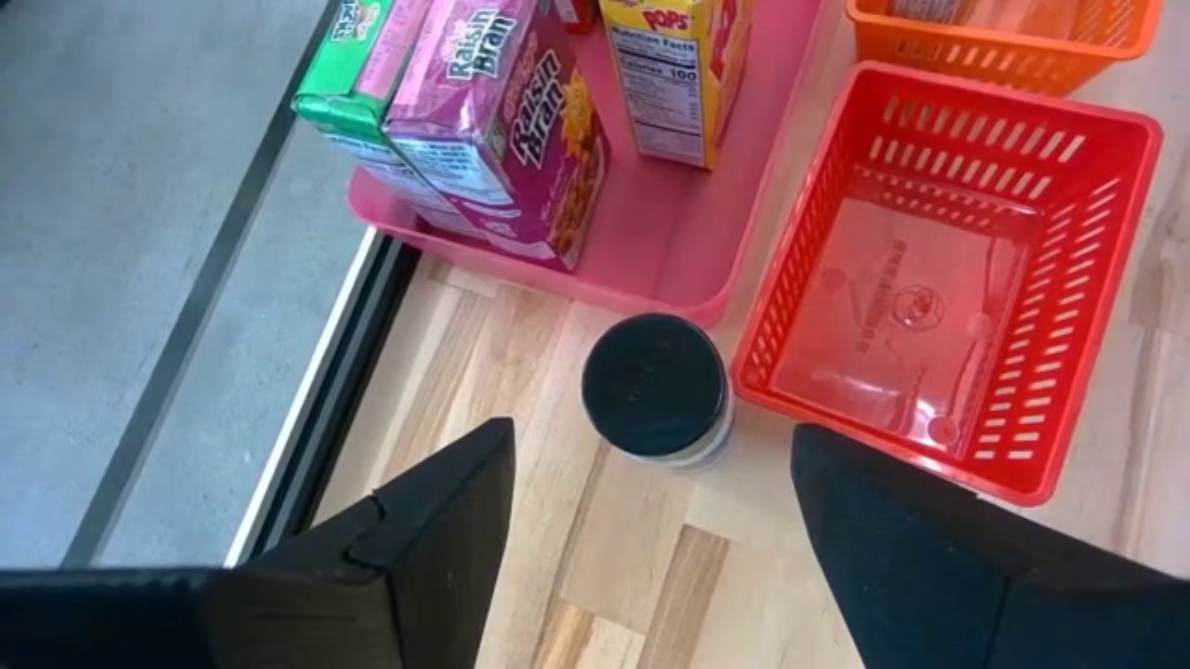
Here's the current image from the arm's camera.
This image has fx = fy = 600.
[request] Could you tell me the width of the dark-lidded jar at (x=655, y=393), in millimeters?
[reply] 46mm.
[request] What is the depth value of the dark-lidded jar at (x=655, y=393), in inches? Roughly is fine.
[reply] 7in.
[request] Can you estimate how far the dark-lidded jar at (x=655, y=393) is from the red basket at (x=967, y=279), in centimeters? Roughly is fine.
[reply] 18cm.
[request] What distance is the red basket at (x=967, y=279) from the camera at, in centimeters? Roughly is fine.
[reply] 27cm.
